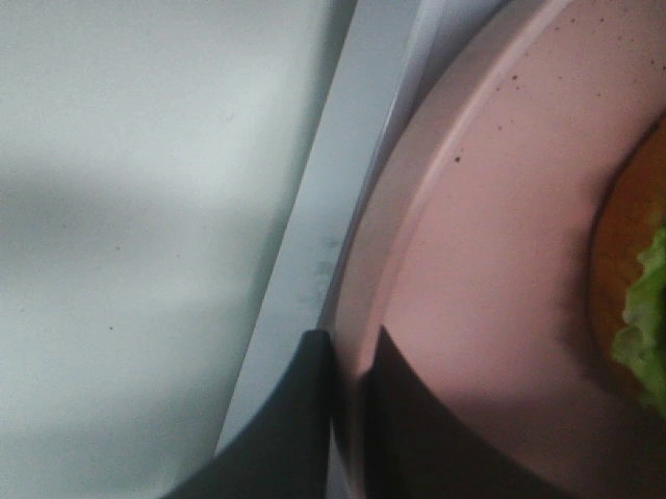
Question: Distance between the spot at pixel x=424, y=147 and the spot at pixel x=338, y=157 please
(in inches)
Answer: 2.2

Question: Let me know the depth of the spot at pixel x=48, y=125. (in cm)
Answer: 13.1

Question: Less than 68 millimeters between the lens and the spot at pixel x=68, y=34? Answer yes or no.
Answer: No.

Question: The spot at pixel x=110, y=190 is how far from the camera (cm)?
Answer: 14.4

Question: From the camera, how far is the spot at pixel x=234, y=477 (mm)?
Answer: 66

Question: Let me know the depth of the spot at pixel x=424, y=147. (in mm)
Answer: 92

